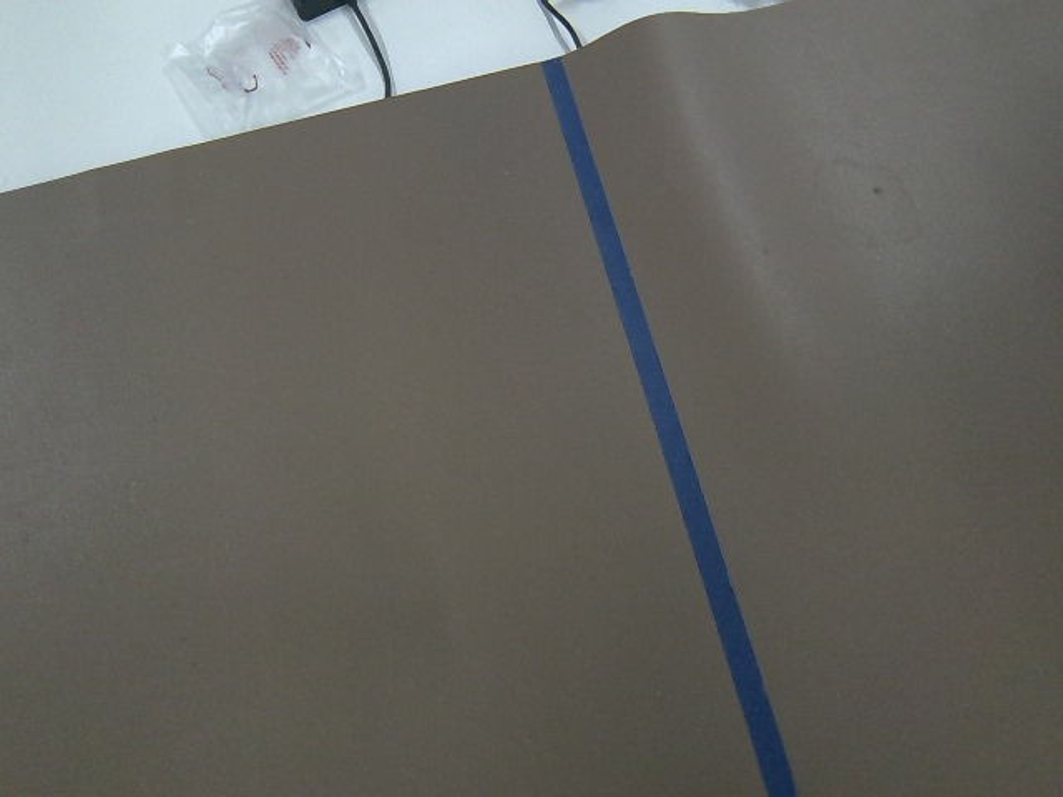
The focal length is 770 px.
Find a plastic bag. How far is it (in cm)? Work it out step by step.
Location: (259, 70)
Endpoints: (188, 109), (315, 37)
Span in the image = sqrt((315 - 188)**2 + (109 - 37)**2) = 146 px
Actual span ~ 10.0 cm
Depth = focal length * actual span / span in the image = 770 * 10.0 / 146 = 52.7 cm
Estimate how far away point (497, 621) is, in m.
0.292
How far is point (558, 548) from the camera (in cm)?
29.9
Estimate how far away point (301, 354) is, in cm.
33.8
